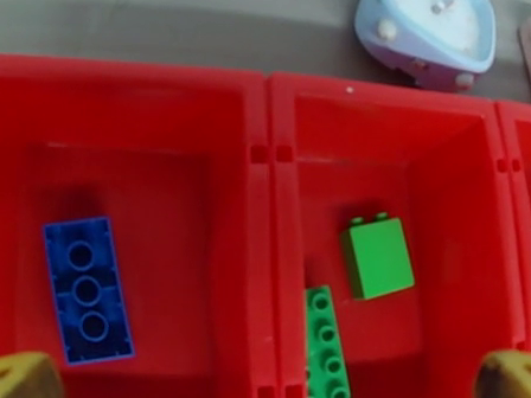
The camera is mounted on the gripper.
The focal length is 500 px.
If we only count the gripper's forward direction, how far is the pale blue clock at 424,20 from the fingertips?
~23.6 centimeters
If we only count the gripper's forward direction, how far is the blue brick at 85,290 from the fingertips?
~9.6 centimeters
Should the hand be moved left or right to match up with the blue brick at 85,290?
left
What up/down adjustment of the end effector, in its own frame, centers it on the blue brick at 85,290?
down 6.5 centimeters
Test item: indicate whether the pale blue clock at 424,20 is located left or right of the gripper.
right
